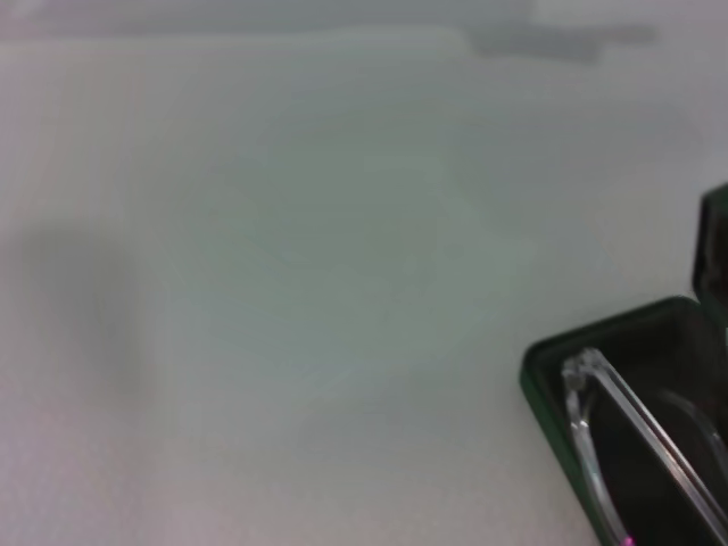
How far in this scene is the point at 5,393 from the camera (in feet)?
0.81

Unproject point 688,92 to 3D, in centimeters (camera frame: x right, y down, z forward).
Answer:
(14.5, -8.4, 31.8)

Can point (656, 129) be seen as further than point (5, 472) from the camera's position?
Yes

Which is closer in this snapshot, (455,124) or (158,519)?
(158,519)

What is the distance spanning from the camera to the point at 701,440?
205 millimetres

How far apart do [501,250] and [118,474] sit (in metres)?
0.16

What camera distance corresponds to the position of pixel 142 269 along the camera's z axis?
0.900ft

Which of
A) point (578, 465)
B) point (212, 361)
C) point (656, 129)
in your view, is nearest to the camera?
point (578, 465)

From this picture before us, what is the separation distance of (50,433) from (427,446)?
0.13 m

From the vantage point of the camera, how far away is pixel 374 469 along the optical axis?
223mm

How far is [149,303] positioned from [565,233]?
0.17 meters

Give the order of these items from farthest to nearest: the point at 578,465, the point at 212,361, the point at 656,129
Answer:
1. the point at 656,129
2. the point at 212,361
3. the point at 578,465

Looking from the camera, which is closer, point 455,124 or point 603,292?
point 603,292

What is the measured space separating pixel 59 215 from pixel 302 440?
0.15 meters

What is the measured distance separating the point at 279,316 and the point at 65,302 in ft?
0.28

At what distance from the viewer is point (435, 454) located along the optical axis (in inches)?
8.85

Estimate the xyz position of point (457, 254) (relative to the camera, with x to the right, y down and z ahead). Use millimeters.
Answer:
(34, -9, 271)

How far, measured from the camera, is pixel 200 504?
0.22 m

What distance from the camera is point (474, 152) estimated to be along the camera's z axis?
0.30m

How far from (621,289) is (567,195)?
49 millimetres

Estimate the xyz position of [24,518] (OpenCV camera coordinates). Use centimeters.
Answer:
(-11.1, 7.7, 22.2)

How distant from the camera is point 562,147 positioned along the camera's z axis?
301 mm

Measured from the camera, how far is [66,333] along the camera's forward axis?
10.22 inches
